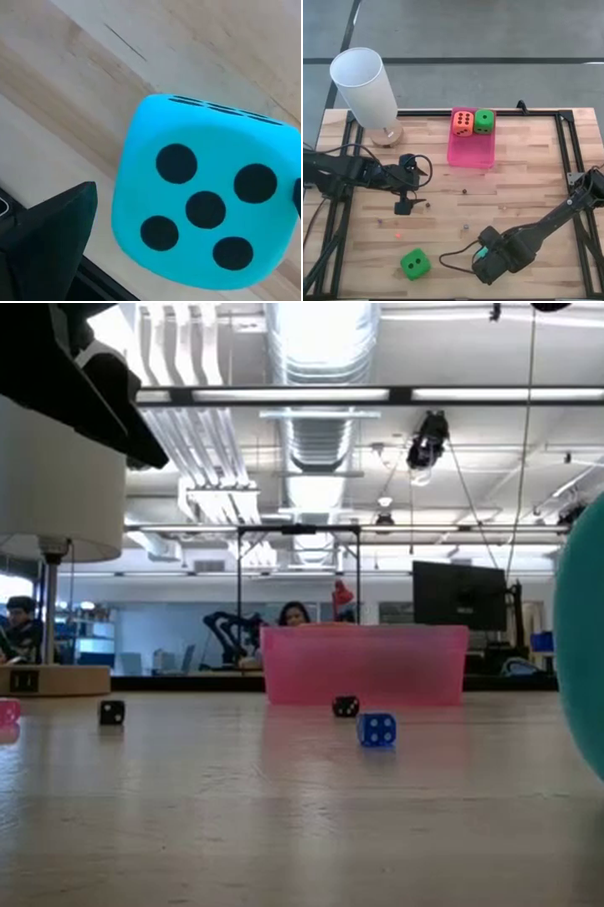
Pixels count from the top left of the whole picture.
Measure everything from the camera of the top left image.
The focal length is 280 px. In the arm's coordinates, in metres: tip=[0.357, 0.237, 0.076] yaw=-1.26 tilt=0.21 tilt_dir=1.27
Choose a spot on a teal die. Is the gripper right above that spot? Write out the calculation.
Teal die: at (207, 192)
Spot straight below the gripper: (205, 190)
Gap right in the image ~ 0.001 m
Gap up in the image ~ -0.001 m
Image right, in the arm's axes = (cos(yaw), sin(yaw)) = (cos(-1.26), sin(-1.26)) = (0.306, -0.952)
Image up, in the arm's axes = (-sin(yaw), cos(yaw)) = (0.952, 0.306)
Move = gap right * image right + gap up * image up = 0.001 * (0.306, -0.952) + (-0.001) * (0.952, 0.306) = (-0.001, -0.001) m
New position = tip + move = (0.357, 0.237) + (-0.001, -0.001) = (0.356, 0.236) m
Distance to move = sqrt((-0.001)**2 + (-0.001)**2) = 0.001 m
Lined up (within 0.02 m)? 0.001 < 0.02, so yes
